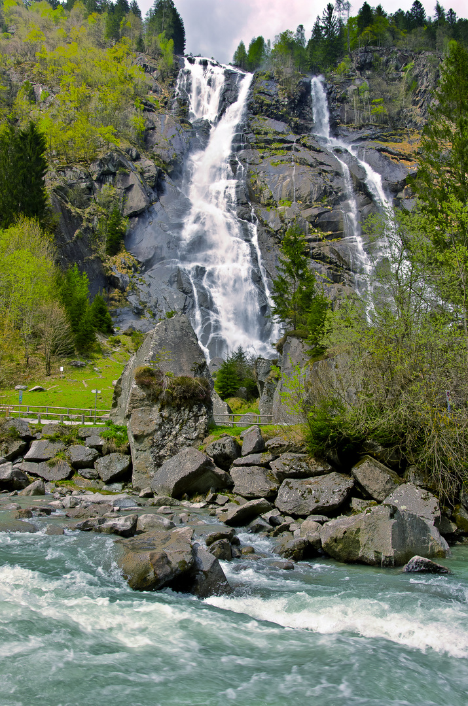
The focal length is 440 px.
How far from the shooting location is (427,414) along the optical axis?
44.0 ft

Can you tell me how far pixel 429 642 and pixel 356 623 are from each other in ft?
3.43

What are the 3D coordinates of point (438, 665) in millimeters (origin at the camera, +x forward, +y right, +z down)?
(5684, 2639, 4047)

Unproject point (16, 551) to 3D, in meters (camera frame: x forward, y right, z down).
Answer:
(9.11, -4.51, 4.11)

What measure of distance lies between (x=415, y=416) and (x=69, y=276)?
4204cm

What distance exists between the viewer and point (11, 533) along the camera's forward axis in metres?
10.3

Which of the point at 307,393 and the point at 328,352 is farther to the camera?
the point at 328,352

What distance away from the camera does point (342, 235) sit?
61.9 meters

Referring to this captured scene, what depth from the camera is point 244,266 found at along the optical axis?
56.6 metres

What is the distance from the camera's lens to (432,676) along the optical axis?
543cm

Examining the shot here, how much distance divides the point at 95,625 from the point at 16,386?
29.3 m

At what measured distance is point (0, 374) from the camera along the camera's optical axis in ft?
75.3

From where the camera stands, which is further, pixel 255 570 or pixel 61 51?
pixel 61 51

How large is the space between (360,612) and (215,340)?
1680 inches

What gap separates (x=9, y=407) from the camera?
24672 millimetres

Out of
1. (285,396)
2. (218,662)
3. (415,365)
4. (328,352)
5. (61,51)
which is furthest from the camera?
(61,51)

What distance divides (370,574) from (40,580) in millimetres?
6401

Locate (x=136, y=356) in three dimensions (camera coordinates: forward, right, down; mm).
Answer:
(21188, -4697, 173)

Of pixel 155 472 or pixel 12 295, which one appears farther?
pixel 12 295

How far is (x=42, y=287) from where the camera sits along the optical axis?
3778cm

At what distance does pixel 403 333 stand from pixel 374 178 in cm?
6215

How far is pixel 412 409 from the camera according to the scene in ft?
45.6

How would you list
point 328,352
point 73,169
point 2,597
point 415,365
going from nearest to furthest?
point 2,597 → point 415,365 → point 328,352 → point 73,169
